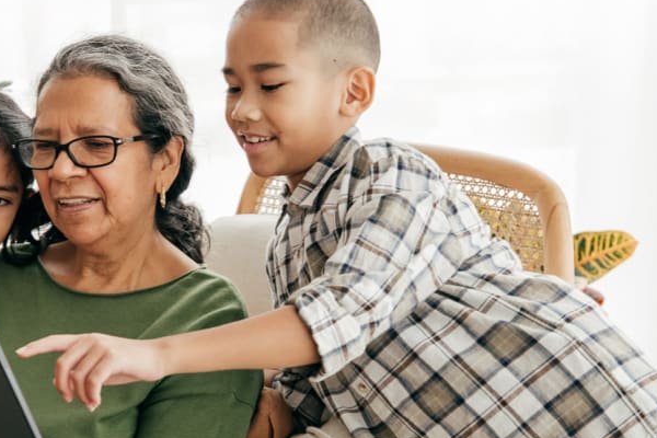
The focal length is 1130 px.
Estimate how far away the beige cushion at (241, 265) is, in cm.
184.6
